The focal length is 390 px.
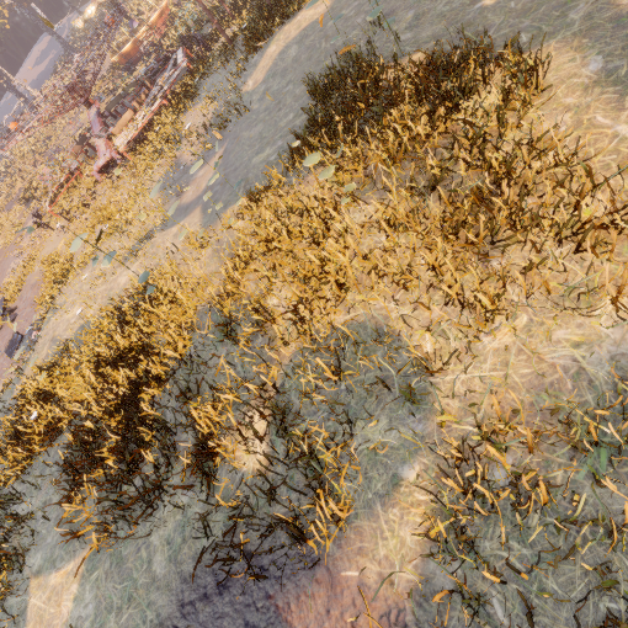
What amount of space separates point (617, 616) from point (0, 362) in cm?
1902

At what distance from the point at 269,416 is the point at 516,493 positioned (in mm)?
2908

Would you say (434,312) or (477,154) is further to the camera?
(477,154)

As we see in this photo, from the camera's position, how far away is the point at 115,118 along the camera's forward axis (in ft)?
85.4

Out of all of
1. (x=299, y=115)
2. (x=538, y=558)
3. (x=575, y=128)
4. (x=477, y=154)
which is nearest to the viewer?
(x=538, y=558)

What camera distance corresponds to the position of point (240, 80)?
490 inches

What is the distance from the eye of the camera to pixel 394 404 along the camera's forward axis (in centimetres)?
450

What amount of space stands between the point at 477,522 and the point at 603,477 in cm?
105

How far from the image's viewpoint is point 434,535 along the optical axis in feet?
11.7

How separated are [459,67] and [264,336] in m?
5.03

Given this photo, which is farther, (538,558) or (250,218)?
(250,218)

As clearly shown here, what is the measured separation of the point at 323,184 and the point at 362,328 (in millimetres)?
3141

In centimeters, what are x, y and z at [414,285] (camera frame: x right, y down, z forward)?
(121, -37, 489)

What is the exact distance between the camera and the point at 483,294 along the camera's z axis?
162 inches

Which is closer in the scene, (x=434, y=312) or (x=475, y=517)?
(x=475, y=517)

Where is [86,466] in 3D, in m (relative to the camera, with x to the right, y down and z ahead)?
(-3.77, 2.49, 6.48)

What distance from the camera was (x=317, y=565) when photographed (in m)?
4.20

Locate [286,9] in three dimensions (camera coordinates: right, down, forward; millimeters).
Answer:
(-997, -10823, 13134)

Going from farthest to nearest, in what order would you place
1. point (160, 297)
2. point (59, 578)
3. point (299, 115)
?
point (299, 115), point (160, 297), point (59, 578)

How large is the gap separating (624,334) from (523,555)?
2031mm

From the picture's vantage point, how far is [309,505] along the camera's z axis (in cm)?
424

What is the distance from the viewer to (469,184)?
4.87m

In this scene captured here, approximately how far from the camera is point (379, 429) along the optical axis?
448cm
